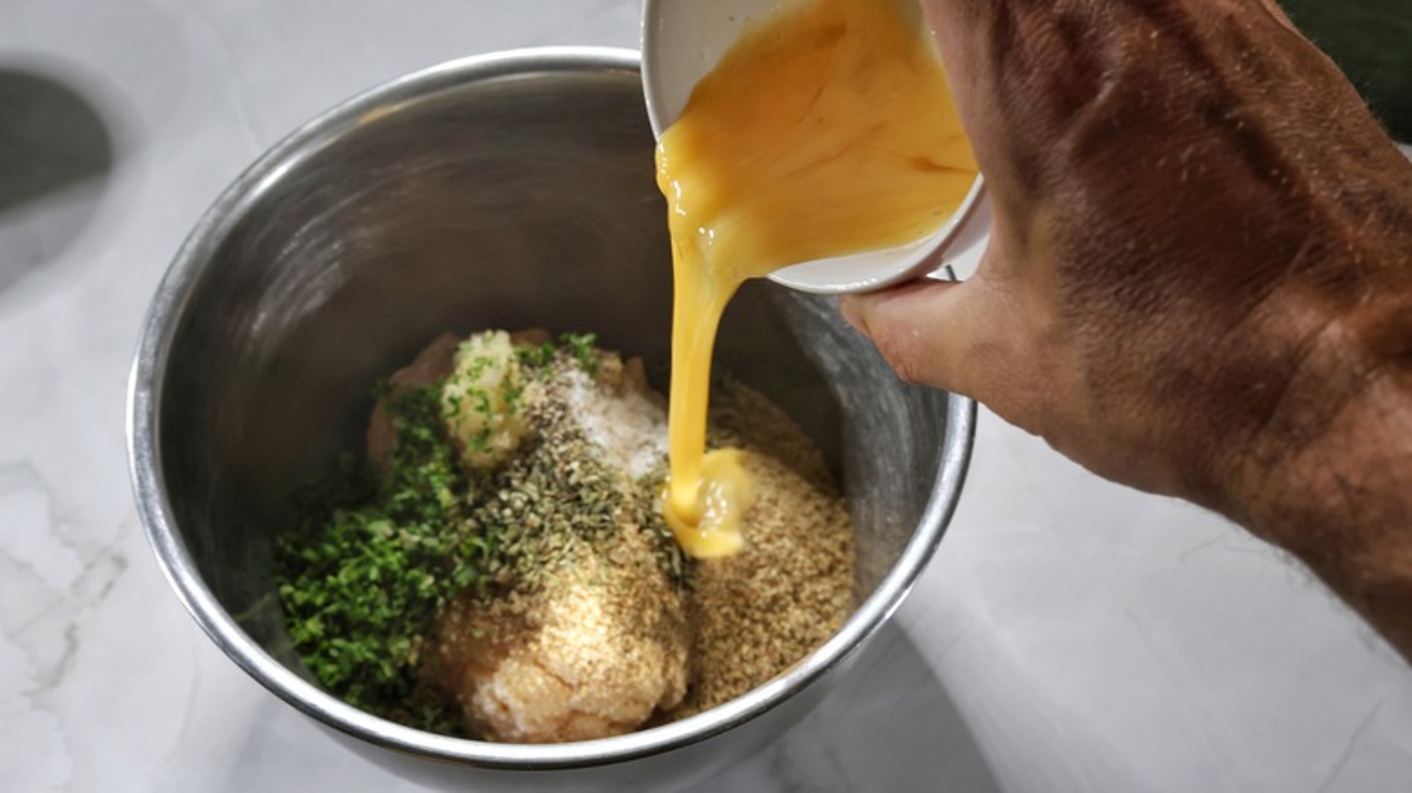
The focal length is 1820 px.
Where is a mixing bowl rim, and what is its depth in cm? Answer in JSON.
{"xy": [299, 685], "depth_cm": 40.5}
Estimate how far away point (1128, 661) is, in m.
0.513
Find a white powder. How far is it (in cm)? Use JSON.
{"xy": [618, 419], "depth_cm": 54.1}
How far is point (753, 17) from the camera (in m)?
0.430
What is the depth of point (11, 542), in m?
0.528
